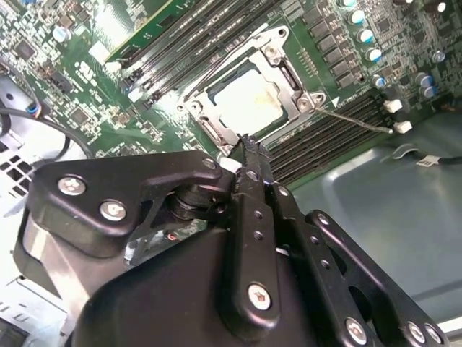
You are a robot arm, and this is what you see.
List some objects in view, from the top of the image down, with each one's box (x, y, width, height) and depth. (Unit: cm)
- green motherboard: [0, 0, 462, 157]; 21.8 cm
- cylindrical capacitor: [348, 9, 17, 16]; 18.3 cm
- cylindrical capacitor: [52, 26, 19, 17]; 20.3 cm
- cylindrical capacitor: [357, 29, 17, 14]; 18.8 cm
- cylindrical capacitor: [365, 48, 17, 14]; 19.4 cm
- cylindrical capacitor: [416, 72, 18, 16]; 20.1 cm
- cylindrical capacitor: [372, 74, 14, 15]; 20.4 cm
- cylindrical capacitor: [420, 86, 18, 12]; 20.5 cm
- black RAM slot: [270, 93, 117, 91]; 24.1 cm
- white plastic connector: [383, 99, 20, 14]; 20.2 cm
- black cable: [0, 108, 94, 50]; 23.9 cm
- white plastic connector: [393, 121, 19, 13]; 20.9 cm

